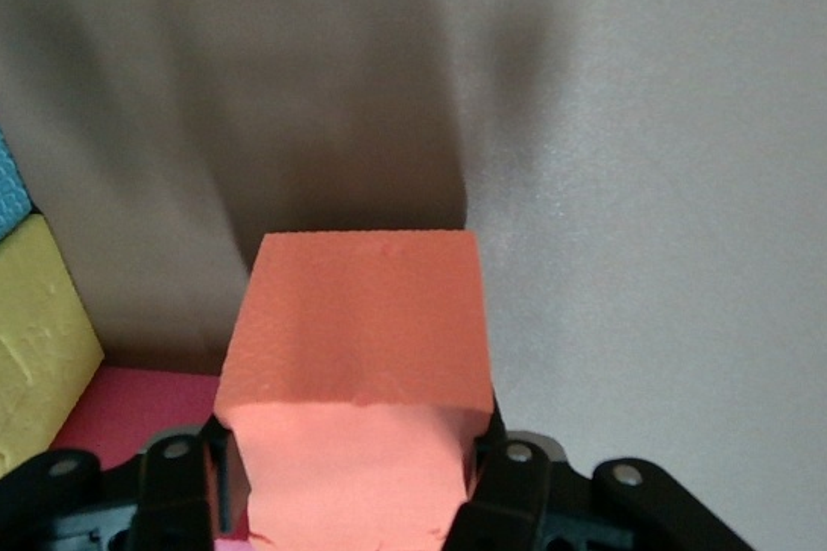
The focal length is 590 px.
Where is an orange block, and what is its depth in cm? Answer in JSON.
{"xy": [355, 396], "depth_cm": 12.1}
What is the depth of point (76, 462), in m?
0.106
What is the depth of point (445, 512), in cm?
14.0
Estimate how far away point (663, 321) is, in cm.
18.8
